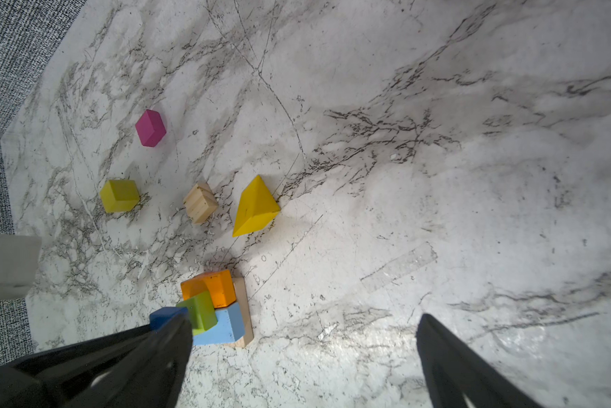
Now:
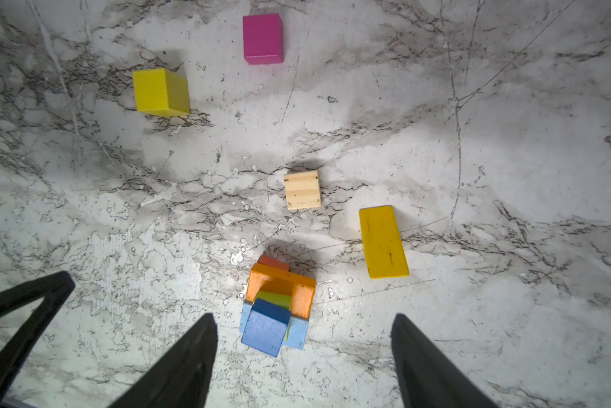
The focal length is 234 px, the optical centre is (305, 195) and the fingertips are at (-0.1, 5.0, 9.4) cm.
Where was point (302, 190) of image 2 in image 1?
[194, 203]
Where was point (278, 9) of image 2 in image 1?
[155, 107]
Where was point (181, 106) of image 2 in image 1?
[131, 197]
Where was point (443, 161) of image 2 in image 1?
[272, 115]
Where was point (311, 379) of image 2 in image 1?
[284, 385]
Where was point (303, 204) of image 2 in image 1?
[199, 212]
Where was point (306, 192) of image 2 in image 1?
[197, 202]
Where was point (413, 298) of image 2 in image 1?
[316, 245]
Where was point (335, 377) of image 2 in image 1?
[300, 372]
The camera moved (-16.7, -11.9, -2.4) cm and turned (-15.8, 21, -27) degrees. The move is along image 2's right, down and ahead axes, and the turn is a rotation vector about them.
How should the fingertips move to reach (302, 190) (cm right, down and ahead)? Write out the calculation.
Match in image 1: (194, 203)
Lens distortion: small
With the camera's turn undone = (194, 203) rotated by (15.8, -21, 27) degrees = (79, 33)
Shift in x = 79 - 302 = -223 px
Pixels from centre = 79 - 305 = -226 px
Depth = (focal length * move right - pixels from centre * move ahead) / shift = (234 * (-16.7) - (-226) * (-2.4)) / (-223) = (-3907.8 - 542.4) / (-223) = -4450.2 / (-223) = 20.0 cm
Right of the camera = (x - centre x) * depth / focal length = (302 - 305) * 20.0 / 234 = -0.3 cm
Down from the camera = (y - centre y) * depth / focal length = (190 - 195) * 20.0 / 234 = -0.4 cm
Offset = (right, down, depth) - fingertips = (-0.3, -0.4, 20.0) - (-0.1, 5.0, 9.4) = (-0.2, -5.4, 10.6) cm
Would the fingertips close on that exact spot? no
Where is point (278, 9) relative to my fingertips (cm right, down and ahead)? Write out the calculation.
Match in image 1: (155, 107)
Lens distortion: small
With the camera's turn undone = (155, 107) rotated by (15.8, -21, 27) degrees = (50, -176)
Shift in x = 50 - 278 = -228 px
Pixels from centre = 50 - 305 = -255 px
Depth = (focal length * move right - pixels from centre * move ahead) / shift = (234 * (-16.7) - (-255) * (-2.4)) / (-228) = (-3907.8 - 612) / (-228) = -4519.8 / (-228) = 19.8 cm
Right of the camera: about -2.3 cm
Down from the camera: about -14.7 cm
Offset = (right, down, depth) - fingertips = (-2.3, -14.7, 19.8) - (-0.1, 5.0, 9.4) = (-2.2, -19.7, 10.4) cm
Would the fingertips close on that exact spot? no
